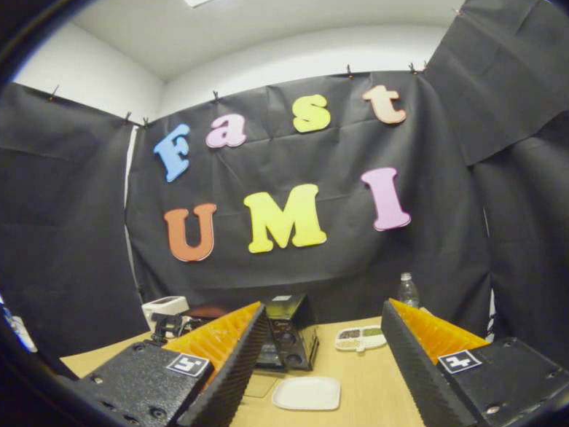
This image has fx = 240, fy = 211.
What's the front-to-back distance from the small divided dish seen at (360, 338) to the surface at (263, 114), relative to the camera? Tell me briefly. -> 573 millimeters farther.
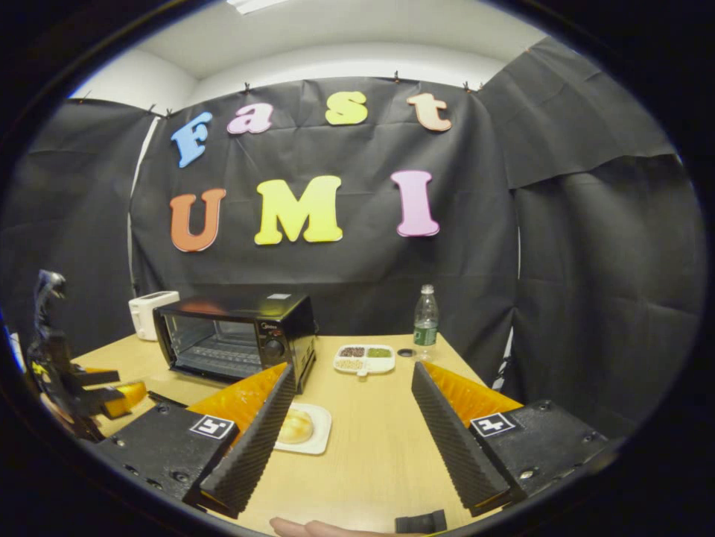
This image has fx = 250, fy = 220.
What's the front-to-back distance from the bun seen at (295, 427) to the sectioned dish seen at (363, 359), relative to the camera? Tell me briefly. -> 285 millimeters farther.
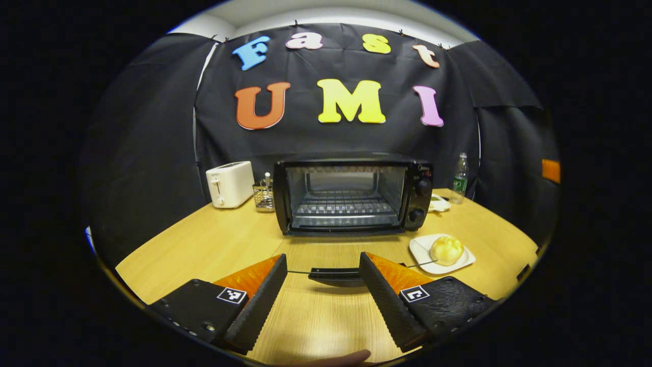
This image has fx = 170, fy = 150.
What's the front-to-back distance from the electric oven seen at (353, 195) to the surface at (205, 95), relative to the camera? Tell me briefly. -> 87 millimeters farther.
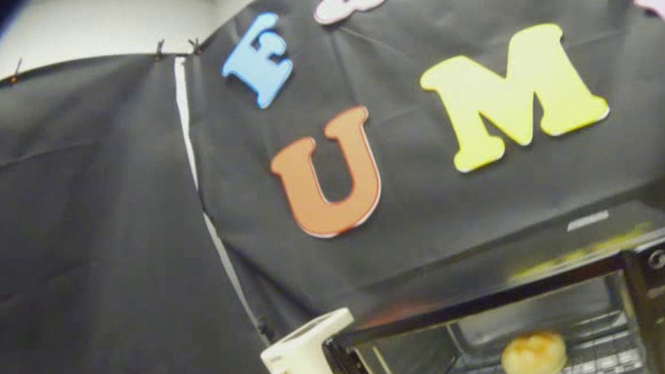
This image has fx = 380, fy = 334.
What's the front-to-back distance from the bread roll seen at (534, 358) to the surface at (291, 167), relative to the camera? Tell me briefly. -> 695 millimeters farther.
